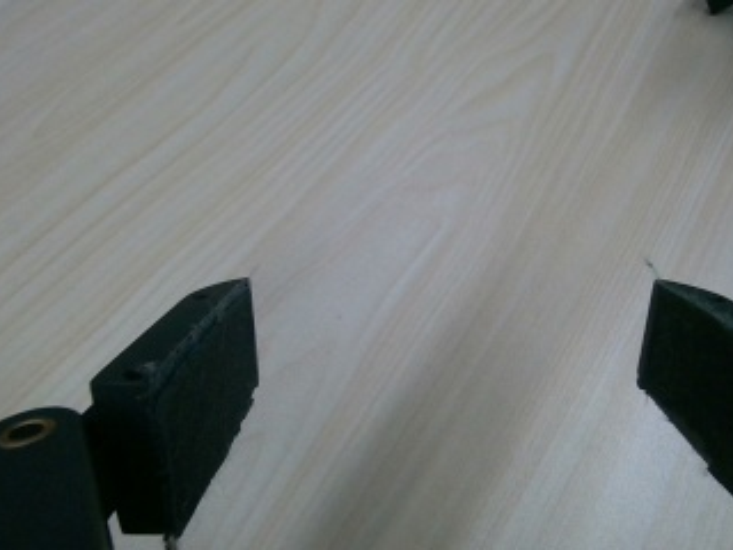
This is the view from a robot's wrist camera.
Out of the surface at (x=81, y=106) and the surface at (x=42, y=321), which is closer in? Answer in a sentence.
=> Measured from the camera, the closer of the surface at (x=81, y=106) and the surface at (x=42, y=321) is the surface at (x=42, y=321).
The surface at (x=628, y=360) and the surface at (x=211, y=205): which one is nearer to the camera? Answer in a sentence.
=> Of the surface at (x=628, y=360) and the surface at (x=211, y=205), nearest the camera position is the surface at (x=628, y=360).
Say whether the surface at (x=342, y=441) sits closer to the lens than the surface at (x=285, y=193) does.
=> yes
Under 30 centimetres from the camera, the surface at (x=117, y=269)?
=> yes
